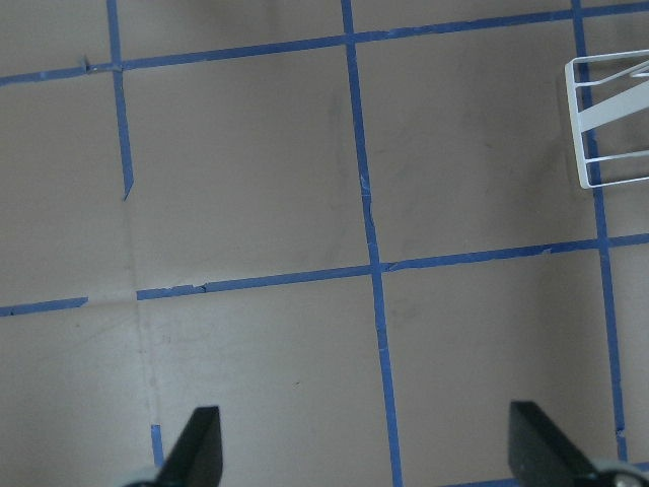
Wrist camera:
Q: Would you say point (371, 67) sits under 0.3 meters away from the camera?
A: nope
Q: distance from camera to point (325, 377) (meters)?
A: 0.493 meters
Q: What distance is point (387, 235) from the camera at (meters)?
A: 0.490 meters
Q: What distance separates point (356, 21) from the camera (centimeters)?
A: 48.7 centimeters
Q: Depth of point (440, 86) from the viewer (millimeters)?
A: 488 millimeters
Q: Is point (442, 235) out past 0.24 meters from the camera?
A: yep
